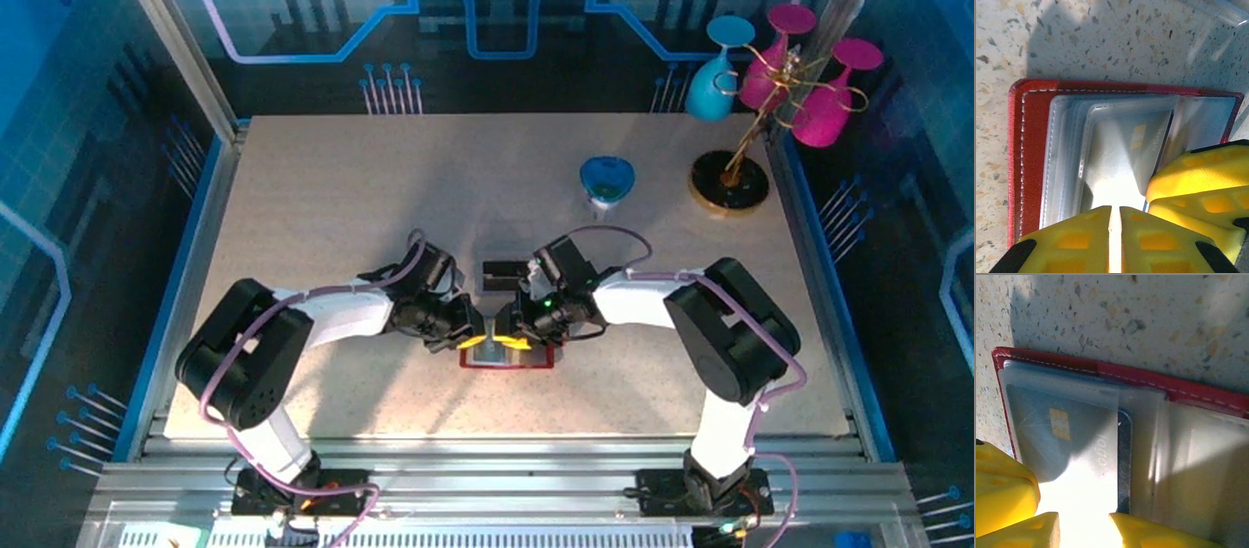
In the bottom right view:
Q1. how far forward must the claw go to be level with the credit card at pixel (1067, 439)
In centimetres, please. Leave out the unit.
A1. 1.6

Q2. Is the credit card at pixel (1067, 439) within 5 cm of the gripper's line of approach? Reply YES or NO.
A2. YES.

